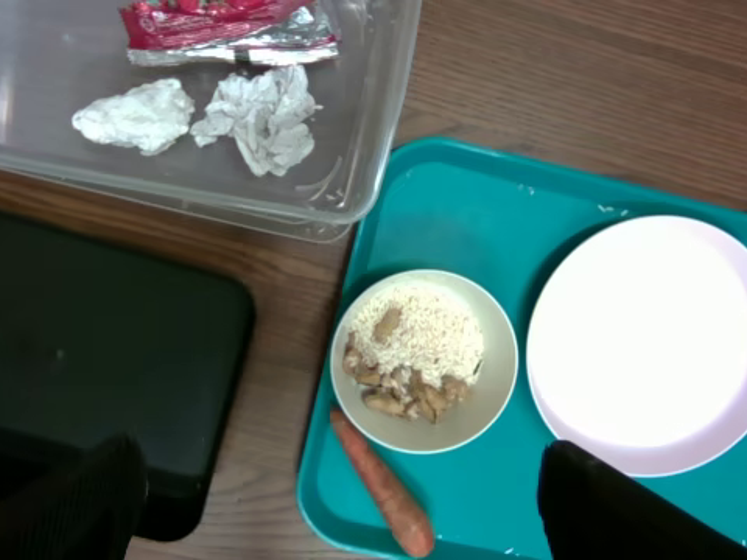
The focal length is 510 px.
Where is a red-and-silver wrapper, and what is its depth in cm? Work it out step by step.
Location: (254, 31)
Opposite edges: (128, 33), (334, 31)
Apparent span = √((334 - 128)² + (33 - 31)²) = 206 px
True span ≈ 12.4 cm
Depth = focal length × true span / apparent span = 510 × 12.4 / 206 = 30.7 cm
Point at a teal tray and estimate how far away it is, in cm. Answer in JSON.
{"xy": [483, 215], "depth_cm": 36.0}
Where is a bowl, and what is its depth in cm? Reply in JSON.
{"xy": [413, 436], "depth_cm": 33.9}
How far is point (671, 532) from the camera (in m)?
0.06
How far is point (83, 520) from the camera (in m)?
0.07
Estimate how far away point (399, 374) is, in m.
0.34
